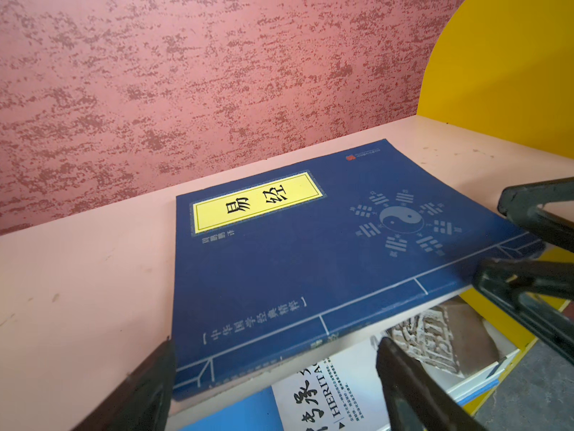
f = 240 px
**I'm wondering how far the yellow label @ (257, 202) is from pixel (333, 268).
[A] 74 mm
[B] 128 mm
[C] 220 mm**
[A] 74 mm

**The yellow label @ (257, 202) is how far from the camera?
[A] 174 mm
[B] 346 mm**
[A] 174 mm

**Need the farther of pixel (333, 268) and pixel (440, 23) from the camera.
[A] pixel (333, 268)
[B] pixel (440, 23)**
[B] pixel (440, 23)

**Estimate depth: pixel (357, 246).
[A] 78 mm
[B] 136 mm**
[B] 136 mm

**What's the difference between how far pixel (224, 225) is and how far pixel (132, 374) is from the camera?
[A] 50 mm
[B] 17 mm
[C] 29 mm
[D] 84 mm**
[D] 84 mm

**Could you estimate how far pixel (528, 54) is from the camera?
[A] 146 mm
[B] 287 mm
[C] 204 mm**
[C] 204 mm

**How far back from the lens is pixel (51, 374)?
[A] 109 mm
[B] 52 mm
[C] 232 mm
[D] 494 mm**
[A] 109 mm

